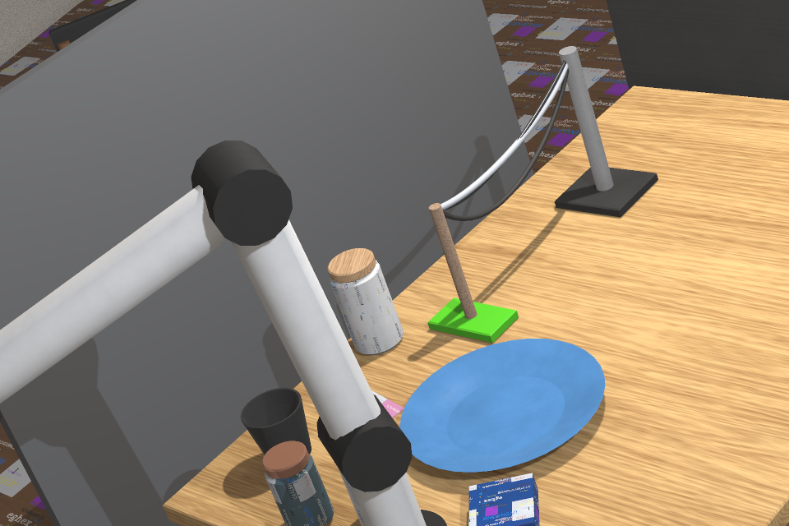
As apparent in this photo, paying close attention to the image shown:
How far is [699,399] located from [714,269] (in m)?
0.283

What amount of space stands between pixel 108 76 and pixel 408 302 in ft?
1.768

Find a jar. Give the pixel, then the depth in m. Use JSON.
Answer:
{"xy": [365, 302], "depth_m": 2.298}

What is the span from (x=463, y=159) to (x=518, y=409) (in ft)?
3.045

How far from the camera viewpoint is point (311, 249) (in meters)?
2.749

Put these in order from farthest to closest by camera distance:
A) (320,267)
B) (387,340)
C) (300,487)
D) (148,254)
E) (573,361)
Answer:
1. (320,267)
2. (387,340)
3. (573,361)
4. (300,487)
5. (148,254)

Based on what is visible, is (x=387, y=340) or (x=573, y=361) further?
(x=387, y=340)

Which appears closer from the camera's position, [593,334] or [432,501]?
[432,501]

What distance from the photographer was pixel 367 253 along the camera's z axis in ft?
7.573

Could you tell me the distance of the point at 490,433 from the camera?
6.924 feet

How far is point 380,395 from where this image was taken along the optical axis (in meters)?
2.260

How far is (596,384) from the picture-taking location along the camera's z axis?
2.103 meters

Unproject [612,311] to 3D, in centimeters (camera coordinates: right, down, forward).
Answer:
(29.4, 6.5, 226.5)

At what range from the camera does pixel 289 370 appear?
275.5cm

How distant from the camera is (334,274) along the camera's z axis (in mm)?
2289

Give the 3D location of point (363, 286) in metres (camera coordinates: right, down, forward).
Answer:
(-0.042, 0.032, 2.287)

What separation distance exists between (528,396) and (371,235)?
75.7 centimetres

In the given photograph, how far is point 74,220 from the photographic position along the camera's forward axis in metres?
2.402
